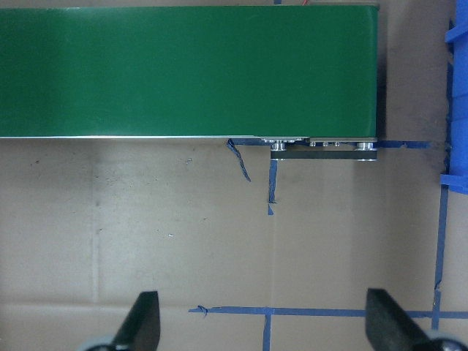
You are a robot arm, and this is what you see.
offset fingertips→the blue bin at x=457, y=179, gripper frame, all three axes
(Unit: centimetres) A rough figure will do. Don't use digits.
Twenty-seven centimetres right, two centimetres up, twenty-seven centimetres forward.
